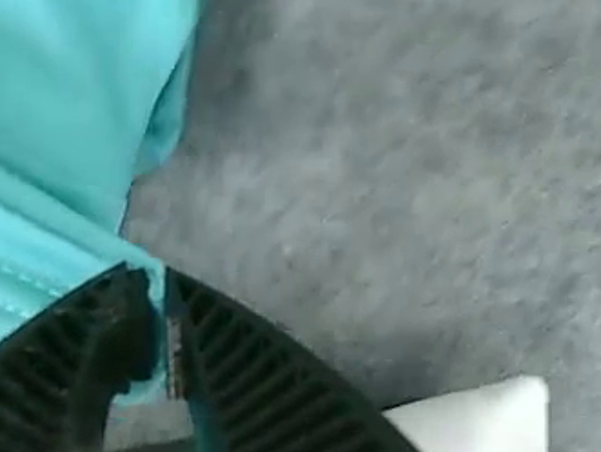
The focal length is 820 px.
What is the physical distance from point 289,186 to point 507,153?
0.213 ft

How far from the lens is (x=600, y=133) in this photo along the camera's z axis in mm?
253

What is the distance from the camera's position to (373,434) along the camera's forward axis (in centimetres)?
9.7

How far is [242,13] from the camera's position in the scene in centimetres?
21.6

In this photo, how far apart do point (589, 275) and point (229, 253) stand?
4.48 inches

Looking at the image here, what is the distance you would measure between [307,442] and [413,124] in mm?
156

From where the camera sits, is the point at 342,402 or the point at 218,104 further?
the point at 218,104

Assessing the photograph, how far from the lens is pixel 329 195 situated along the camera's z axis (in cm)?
24.0

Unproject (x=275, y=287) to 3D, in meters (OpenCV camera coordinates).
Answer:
(-0.008, 0.018, 0.246)

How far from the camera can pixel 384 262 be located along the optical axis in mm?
252

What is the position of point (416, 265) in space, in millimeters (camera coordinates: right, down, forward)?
(35, 12, 255)

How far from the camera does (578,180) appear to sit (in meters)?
0.257

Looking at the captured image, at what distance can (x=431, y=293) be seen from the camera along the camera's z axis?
26.0 centimetres

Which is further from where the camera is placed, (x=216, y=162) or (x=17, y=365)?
(x=216, y=162)

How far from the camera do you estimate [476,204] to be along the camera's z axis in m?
0.253

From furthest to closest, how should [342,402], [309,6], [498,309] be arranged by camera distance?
[498,309]
[309,6]
[342,402]

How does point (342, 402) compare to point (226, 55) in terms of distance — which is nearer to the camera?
point (342, 402)

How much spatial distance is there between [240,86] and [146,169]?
0.035m

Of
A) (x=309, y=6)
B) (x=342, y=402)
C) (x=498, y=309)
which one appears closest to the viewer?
(x=342, y=402)

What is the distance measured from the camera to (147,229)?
0.231 meters

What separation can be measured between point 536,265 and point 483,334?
27 millimetres

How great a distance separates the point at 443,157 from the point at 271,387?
6.02 inches

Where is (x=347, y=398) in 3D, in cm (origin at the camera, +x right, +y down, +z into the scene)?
(0.6, 2.1, 10.2)
